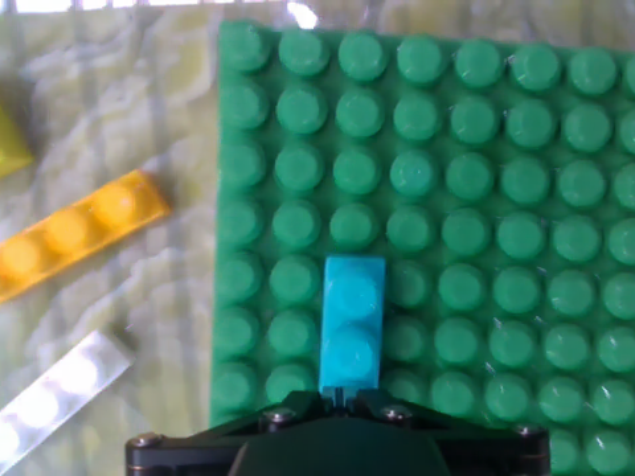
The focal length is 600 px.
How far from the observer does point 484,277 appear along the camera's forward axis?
1.124 feet

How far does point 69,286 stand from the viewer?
1.313ft

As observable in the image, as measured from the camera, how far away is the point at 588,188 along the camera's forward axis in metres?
0.33

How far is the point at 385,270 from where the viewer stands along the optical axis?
33.8 cm

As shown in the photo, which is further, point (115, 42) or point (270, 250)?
point (115, 42)

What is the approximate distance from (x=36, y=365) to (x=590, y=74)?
38.6 cm

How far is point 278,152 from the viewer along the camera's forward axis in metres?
0.34

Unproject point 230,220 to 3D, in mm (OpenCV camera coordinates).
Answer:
(-48, -10, 333)

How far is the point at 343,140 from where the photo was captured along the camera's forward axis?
1.109 ft

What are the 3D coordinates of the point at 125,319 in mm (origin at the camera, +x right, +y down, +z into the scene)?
(-126, 53, 402)

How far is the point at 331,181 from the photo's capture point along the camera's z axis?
1.118ft

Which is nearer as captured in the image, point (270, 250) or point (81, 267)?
point (270, 250)

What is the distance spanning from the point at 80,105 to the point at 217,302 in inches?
6.38

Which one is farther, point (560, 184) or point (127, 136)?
point (127, 136)

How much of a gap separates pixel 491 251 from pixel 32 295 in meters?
0.29

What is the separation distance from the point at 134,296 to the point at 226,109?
0.485 ft

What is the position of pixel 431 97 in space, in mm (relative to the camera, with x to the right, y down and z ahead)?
(64, -79, 332)

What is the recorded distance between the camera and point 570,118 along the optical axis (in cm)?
33.0

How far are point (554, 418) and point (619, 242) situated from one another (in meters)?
0.11

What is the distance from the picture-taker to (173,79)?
390mm

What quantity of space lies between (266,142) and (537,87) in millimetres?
155
